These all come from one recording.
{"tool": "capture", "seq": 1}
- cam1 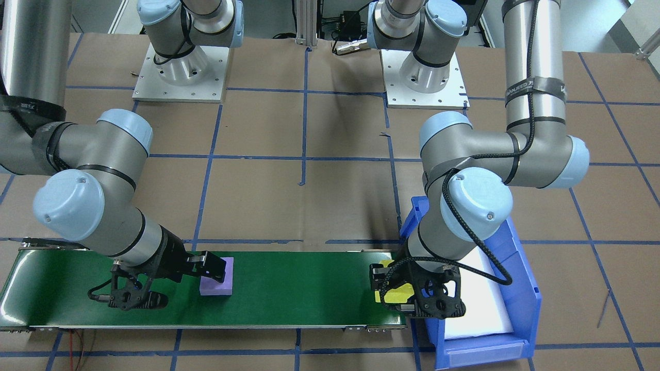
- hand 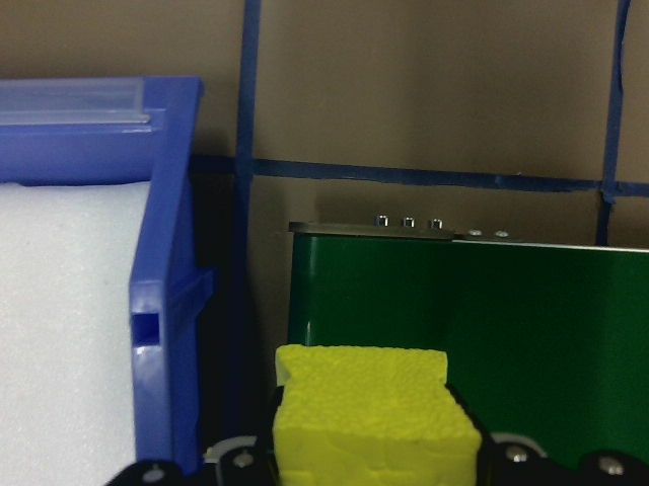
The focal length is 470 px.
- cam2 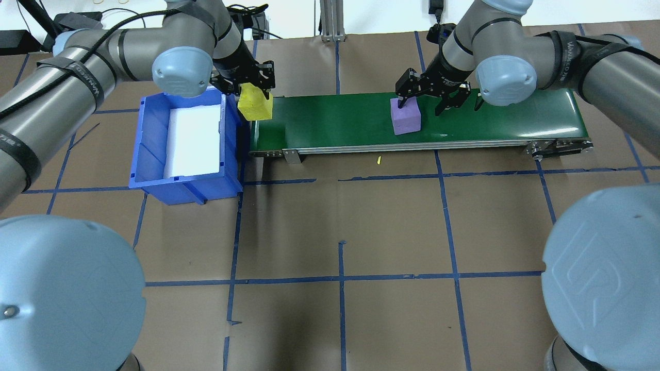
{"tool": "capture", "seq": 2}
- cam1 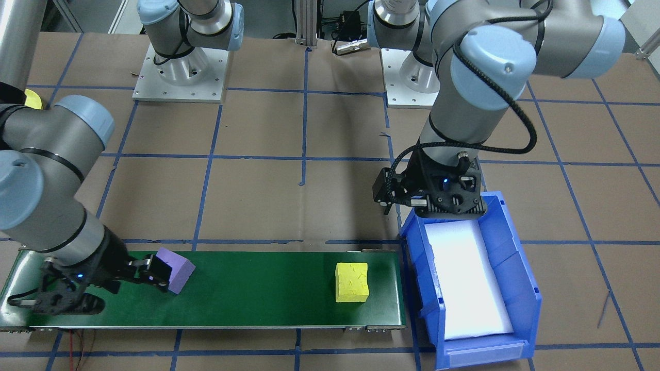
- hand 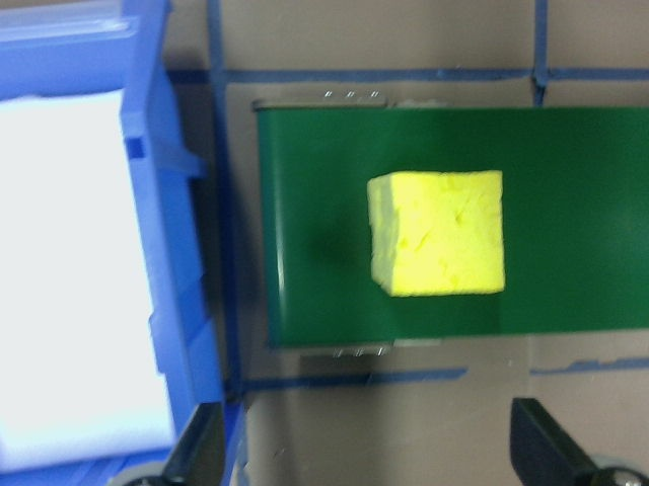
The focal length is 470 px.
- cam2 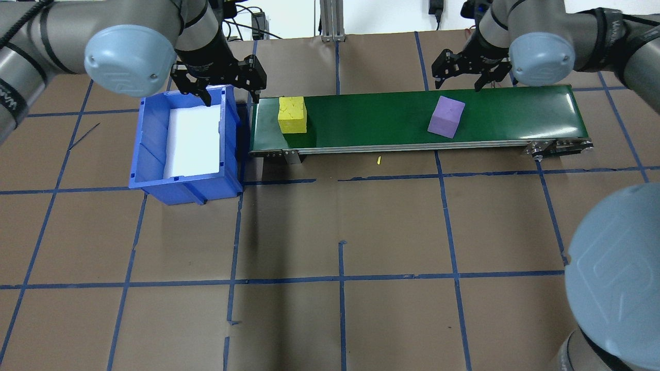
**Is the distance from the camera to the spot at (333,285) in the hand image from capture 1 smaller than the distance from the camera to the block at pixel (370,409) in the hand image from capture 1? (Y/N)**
N.

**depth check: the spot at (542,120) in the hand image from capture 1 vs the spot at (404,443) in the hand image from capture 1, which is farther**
It would be the spot at (542,120) in the hand image from capture 1.

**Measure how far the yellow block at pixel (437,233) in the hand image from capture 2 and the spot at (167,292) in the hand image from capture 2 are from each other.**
Looks like 14.2 cm.

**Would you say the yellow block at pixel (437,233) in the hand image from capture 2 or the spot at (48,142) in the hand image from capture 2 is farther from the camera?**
Looks like the spot at (48,142) in the hand image from capture 2.

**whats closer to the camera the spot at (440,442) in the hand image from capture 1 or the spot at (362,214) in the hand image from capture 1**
The spot at (440,442) in the hand image from capture 1 is closer.

